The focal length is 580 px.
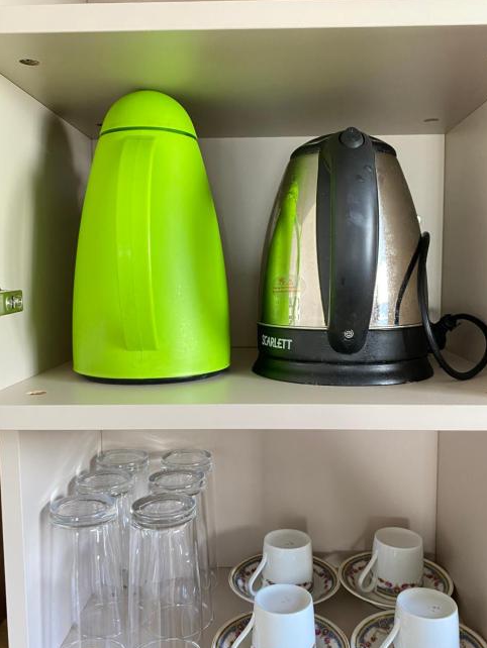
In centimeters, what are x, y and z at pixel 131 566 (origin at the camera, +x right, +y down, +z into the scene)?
(-12, 27, 64)

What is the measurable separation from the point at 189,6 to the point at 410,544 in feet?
2.08

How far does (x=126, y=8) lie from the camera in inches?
18.1

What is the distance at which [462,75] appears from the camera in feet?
1.81

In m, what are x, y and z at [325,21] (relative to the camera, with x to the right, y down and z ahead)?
(0.06, -0.23, 0.45)

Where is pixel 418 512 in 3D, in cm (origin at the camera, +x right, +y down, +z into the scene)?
(24, 26, 78)

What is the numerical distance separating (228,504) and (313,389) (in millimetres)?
340

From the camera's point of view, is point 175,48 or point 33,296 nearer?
point 175,48

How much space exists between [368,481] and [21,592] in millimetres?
455

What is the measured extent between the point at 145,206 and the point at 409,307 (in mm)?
273

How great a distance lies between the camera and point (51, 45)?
485 millimetres

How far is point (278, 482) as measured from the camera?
793 mm

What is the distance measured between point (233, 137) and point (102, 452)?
448mm

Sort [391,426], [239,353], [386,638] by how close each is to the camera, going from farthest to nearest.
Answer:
[239,353] > [386,638] > [391,426]

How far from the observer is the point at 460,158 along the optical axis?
27.4 inches

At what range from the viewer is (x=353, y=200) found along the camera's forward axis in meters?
0.50

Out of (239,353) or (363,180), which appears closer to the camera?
(363,180)

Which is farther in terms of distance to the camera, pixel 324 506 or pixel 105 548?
pixel 324 506

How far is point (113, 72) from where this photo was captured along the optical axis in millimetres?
543

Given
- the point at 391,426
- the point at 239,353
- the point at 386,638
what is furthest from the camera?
the point at 239,353

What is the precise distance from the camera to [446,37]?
47 cm

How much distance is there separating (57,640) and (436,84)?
0.69 meters

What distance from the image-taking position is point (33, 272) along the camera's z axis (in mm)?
604
